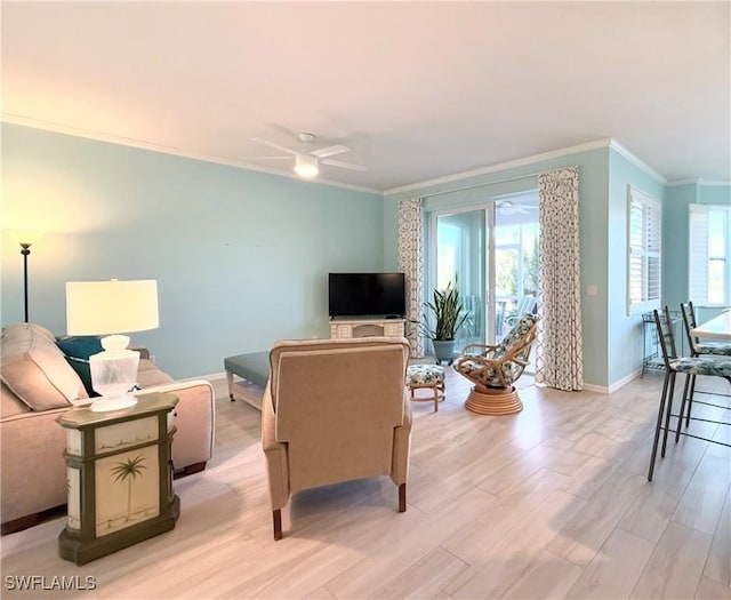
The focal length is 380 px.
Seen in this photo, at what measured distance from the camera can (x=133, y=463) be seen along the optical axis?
5.98ft

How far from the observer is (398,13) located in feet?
6.89

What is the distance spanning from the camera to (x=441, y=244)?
20.0ft

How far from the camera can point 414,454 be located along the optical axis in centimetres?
275

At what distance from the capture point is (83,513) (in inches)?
67.2

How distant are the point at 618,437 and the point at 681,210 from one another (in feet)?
15.3

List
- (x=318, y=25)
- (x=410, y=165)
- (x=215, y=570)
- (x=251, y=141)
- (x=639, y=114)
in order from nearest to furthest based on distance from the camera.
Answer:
1. (x=215, y=570)
2. (x=318, y=25)
3. (x=639, y=114)
4. (x=251, y=141)
5. (x=410, y=165)

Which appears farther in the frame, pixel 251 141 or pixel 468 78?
pixel 251 141

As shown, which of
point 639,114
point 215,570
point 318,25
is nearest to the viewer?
point 215,570

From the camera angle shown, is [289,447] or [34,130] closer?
[289,447]

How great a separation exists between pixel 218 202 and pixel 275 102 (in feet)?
6.34

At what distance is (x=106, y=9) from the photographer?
2111 millimetres

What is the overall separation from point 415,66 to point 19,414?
122 inches

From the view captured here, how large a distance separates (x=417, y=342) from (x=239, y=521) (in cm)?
445

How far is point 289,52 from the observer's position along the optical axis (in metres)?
2.47

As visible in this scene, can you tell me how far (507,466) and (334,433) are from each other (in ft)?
4.46

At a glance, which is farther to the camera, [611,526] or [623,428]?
[623,428]

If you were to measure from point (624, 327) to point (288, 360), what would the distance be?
4408 millimetres

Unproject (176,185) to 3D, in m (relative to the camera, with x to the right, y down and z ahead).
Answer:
(-2.19, -1.32, 4.39)

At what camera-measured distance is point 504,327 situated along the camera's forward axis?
5.90m

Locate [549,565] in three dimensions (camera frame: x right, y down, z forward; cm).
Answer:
(81, 117, 167)

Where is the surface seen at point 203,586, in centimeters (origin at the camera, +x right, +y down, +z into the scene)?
(-67, 119, 158)

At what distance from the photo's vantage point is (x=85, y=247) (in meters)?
3.84
